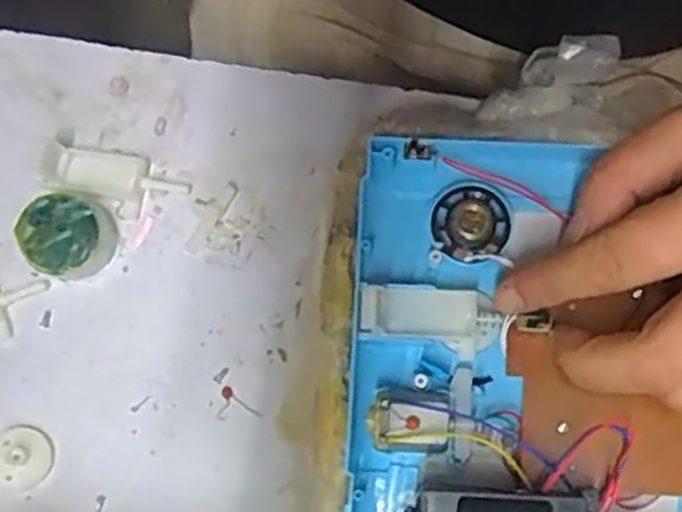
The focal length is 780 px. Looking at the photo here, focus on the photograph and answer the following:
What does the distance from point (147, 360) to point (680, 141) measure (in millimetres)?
213

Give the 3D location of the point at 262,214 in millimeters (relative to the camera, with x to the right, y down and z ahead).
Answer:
(-31, -16, 326)

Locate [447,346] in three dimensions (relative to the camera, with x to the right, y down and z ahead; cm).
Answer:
(3.8, 3.2, 27.0)

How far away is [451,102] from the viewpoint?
0.33m

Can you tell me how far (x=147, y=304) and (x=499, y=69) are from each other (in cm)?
20.4

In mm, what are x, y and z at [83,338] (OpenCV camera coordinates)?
(-101, 34, 320)

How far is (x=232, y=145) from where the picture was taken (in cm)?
33.4

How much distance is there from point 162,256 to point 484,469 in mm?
155

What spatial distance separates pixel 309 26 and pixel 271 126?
0.329ft

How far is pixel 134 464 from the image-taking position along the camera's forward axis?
30.6cm

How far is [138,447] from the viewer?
0.31 meters

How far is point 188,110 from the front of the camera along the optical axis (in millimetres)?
338

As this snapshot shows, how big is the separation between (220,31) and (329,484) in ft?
0.91

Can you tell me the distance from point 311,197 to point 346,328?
2.94 inches

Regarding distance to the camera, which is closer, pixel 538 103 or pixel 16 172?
pixel 538 103

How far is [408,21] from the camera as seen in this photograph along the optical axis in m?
0.38

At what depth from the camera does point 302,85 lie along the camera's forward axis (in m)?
0.34

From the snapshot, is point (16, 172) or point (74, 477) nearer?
point (74, 477)

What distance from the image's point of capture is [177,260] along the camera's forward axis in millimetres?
324

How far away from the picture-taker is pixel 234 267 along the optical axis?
0.32 meters
